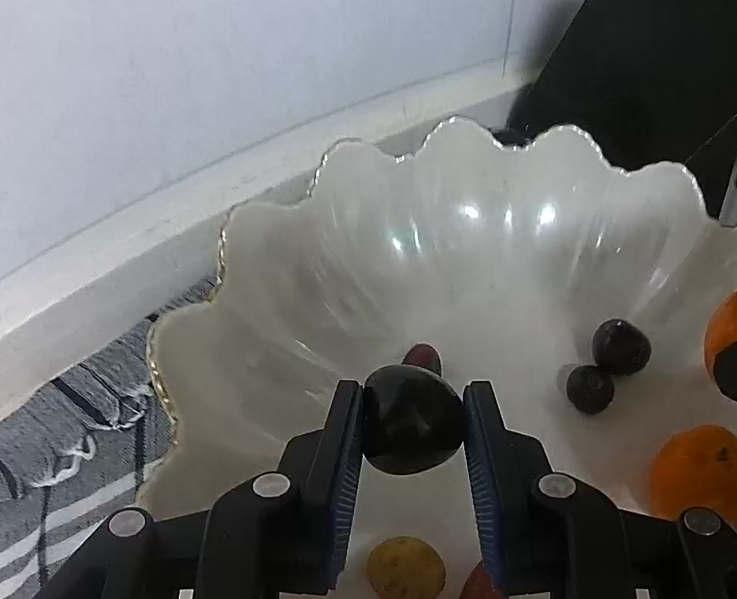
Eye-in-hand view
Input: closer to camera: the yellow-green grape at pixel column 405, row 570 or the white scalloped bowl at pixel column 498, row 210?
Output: the yellow-green grape
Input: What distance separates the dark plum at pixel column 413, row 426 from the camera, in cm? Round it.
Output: about 11 centimeters
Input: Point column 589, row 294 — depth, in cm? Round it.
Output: about 23 centimeters
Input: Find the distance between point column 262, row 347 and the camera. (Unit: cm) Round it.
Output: about 19 centimeters
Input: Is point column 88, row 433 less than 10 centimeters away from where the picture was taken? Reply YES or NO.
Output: NO
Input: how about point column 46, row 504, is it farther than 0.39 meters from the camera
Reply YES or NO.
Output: NO
